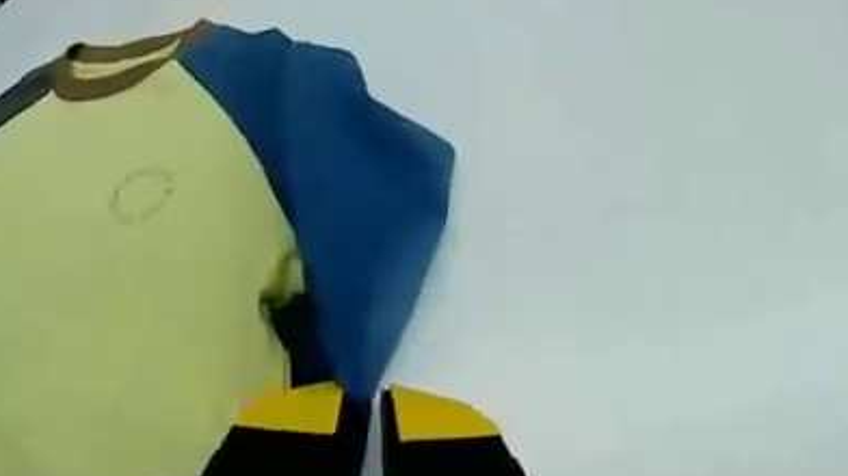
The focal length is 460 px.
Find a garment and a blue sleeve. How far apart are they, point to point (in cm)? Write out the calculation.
Garment: at (57, 345), depth: about 14.5 cm
Blue sleeve: at (360, 176), depth: about 16.1 cm
Gap across the image: about 13.9 cm
Depth gap = 16.1 - 14.5 = 1.6 cm
Straight-line distance = sqrt(gap across the image^2 + depth gap^2) = sqrt(13.9^2 + 1.6^2) = 14.0 cm
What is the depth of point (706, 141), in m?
0.174
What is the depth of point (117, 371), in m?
0.137
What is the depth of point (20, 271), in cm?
17.1
